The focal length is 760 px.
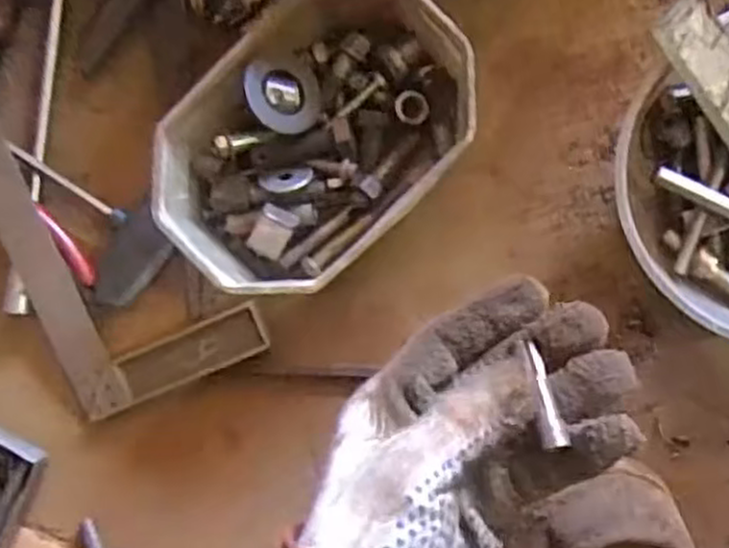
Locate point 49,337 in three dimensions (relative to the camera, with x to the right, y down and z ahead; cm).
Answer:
(-18.5, 3.8, 46.1)

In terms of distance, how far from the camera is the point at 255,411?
46.3 cm

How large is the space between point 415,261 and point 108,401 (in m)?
0.198

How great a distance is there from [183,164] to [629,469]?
29.1 cm

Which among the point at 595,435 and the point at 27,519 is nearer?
the point at 595,435

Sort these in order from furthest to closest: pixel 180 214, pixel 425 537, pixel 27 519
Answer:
pixel 27 519 > pixel 180 214 > pixel 425 537

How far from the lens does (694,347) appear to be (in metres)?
0.428

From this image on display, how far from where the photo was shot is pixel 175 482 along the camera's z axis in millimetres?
468

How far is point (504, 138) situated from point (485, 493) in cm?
21.6

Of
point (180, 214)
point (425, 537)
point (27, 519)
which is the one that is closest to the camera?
point (425, 537)

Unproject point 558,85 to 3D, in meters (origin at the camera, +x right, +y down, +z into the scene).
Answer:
(0.114, -0.111, 0.443)

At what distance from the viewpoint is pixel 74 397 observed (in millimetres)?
466

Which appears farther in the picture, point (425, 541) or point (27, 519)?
point (27, 519)

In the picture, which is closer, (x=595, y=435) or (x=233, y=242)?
(x=595, y=435)

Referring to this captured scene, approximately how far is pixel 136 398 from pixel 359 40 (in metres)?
0.246

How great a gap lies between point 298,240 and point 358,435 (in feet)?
0.490

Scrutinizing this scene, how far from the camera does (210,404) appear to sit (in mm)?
466

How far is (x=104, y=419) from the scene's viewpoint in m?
0.458

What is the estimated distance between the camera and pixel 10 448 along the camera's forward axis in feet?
1.487

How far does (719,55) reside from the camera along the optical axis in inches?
14.27

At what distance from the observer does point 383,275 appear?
0.450 metres

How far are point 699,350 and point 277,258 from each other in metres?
0.249

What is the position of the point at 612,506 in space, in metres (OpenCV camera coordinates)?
(0.124, 0.116, 0.376)
